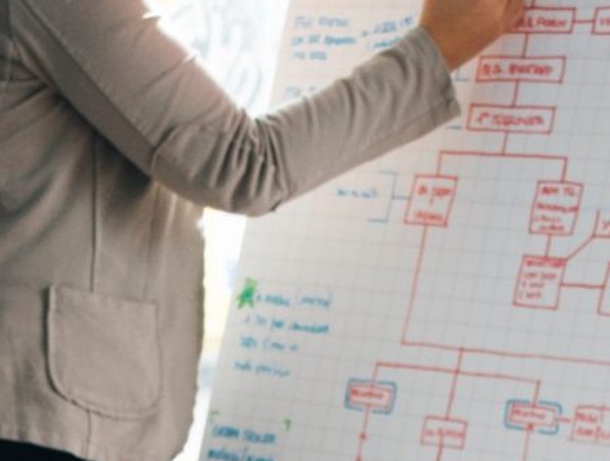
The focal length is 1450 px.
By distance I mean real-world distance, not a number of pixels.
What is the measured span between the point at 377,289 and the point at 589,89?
0.34 meters

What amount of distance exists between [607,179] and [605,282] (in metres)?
0.12

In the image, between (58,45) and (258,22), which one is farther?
(258,22)

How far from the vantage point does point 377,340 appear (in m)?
1.78

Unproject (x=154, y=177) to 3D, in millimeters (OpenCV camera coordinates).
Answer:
(-164, -58, 1574)

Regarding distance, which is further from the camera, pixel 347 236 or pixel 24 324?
pixel 347 236

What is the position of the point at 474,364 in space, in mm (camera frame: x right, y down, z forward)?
(199, 157, 1706)

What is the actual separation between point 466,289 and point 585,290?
146 millimetres

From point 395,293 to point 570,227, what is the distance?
23cm

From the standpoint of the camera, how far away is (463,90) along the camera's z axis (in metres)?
1.81

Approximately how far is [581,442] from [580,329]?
0.42 feet

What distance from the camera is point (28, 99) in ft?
5.10

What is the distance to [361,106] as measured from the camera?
65.7 inches

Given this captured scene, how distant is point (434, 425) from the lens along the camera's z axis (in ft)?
5.59

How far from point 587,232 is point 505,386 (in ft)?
0.65

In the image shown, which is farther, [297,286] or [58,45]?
[297,286]

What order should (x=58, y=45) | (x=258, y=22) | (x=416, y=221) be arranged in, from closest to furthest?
(x=58, y=45)
(x=416, y=221)
(x=258, y=22)

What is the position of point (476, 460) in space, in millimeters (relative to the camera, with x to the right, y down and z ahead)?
(197, 264, 1667)

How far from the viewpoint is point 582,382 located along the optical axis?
1642mm

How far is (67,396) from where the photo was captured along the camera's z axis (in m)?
1.53

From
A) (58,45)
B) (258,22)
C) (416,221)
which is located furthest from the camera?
(258,22)

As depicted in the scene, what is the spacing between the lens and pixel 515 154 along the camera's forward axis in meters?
1.76

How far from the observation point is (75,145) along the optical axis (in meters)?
1.58
